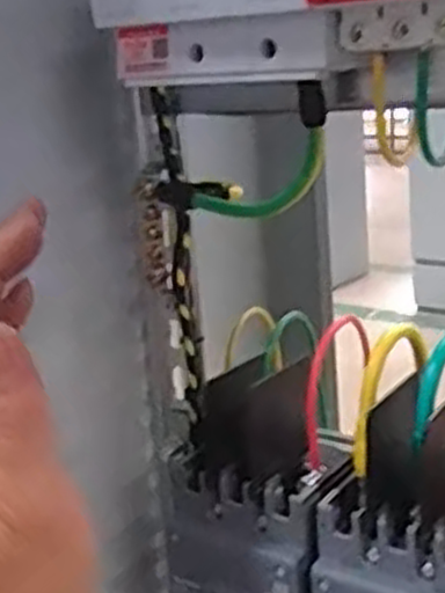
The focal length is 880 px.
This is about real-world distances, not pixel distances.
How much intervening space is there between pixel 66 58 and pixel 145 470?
248 millimetres

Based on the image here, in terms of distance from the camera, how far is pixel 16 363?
29.3cm

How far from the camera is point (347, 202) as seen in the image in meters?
2.950

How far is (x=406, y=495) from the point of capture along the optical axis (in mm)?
386

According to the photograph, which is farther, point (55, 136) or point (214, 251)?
point (214, 251)

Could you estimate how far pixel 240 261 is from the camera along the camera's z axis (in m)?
0.579

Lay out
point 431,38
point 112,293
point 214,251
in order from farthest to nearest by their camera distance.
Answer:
point 214,251 > point 112,293 > point 431,38

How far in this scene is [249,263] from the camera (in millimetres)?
586

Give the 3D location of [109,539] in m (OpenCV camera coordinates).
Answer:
(-0.064, 0.137, 0.514)

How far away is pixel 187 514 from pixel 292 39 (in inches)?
9.28

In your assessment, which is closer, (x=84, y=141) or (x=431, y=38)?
(x=431, y=38)

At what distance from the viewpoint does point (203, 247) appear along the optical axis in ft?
1.808

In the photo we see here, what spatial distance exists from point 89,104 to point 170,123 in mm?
48

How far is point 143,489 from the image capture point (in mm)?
537

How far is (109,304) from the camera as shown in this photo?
1.668ft

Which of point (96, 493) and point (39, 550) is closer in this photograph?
point (39, 550)

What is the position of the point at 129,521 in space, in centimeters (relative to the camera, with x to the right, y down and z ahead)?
(-5.4, 13.0, 52.5)

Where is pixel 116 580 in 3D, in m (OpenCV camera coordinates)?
(-0.060, 0.161, 0.516)

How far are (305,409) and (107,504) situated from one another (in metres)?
0.152

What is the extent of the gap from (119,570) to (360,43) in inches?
12.89

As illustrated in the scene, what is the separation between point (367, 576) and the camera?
0.387m

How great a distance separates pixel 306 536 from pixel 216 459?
0.197ft

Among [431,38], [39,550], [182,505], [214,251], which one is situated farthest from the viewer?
[214,251]
